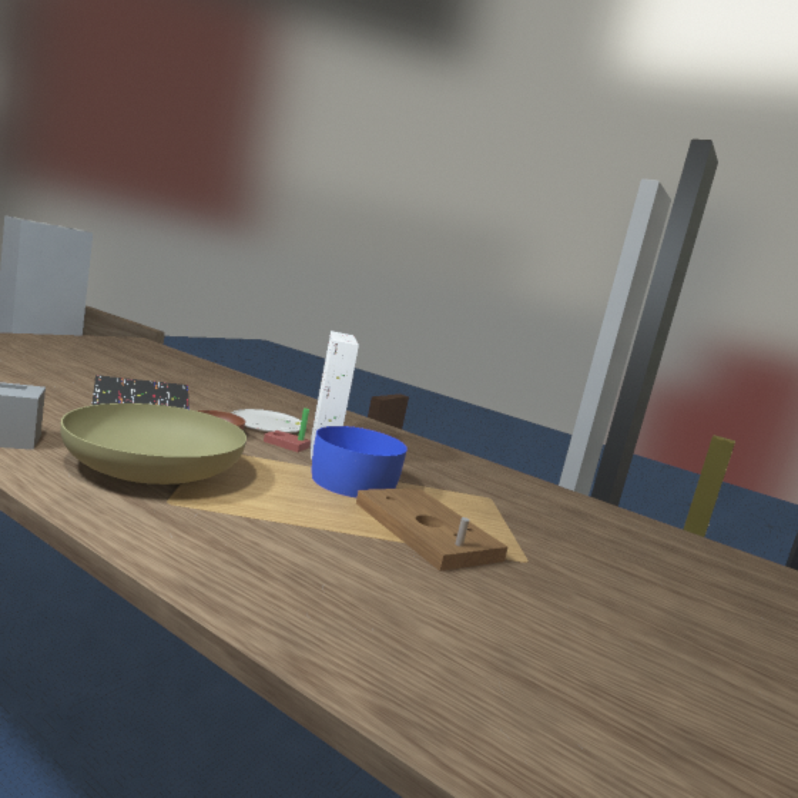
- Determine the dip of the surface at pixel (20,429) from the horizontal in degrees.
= 90
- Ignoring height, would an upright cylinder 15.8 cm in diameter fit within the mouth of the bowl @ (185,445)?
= Yes
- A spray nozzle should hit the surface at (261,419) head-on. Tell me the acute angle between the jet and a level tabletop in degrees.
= 89
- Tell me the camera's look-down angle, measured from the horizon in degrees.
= 11
